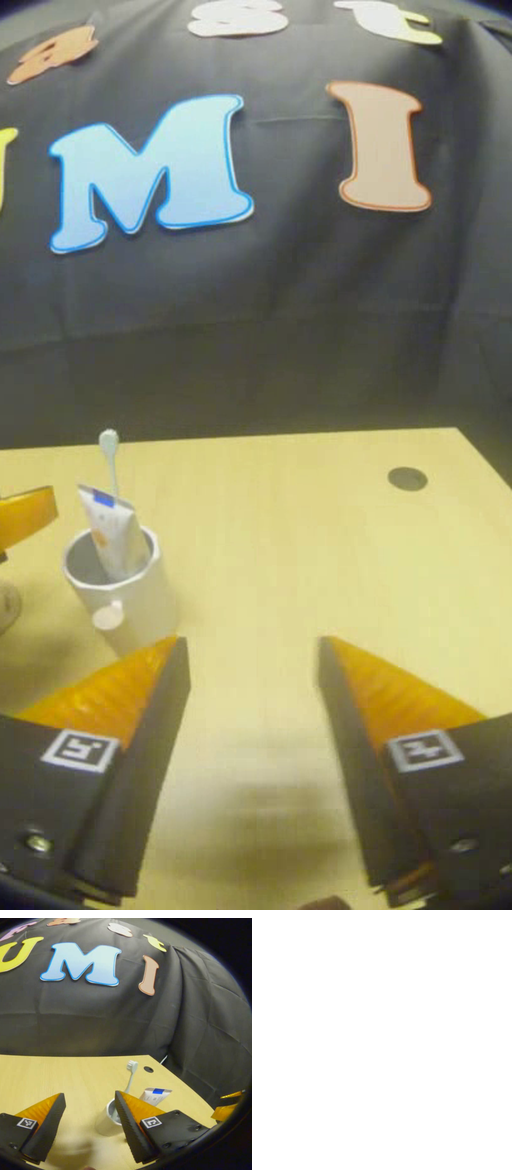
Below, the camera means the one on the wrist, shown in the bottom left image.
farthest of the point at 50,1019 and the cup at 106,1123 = The point at 50,1019.
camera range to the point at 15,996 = 0.278 metres.
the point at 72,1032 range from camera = 0.530 metres.
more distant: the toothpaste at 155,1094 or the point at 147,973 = The point at 147,973.
